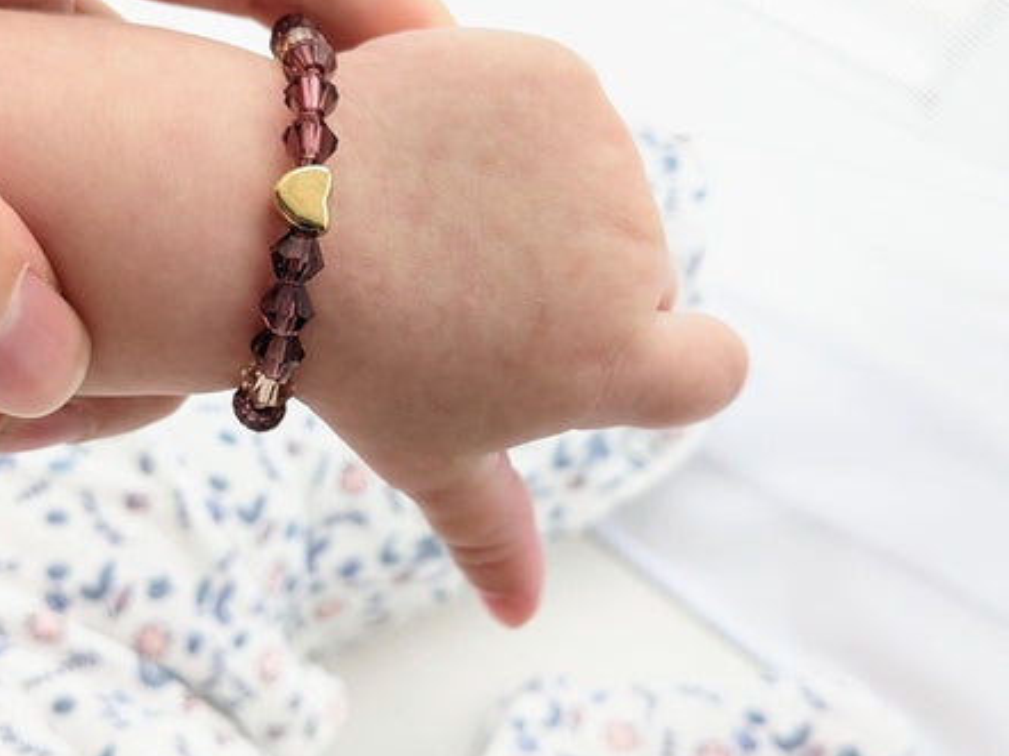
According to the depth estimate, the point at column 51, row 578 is 27.9 cm from the camera.
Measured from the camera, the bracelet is 21.3 cm away.
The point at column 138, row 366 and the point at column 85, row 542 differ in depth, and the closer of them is the point at column 138, row 366.
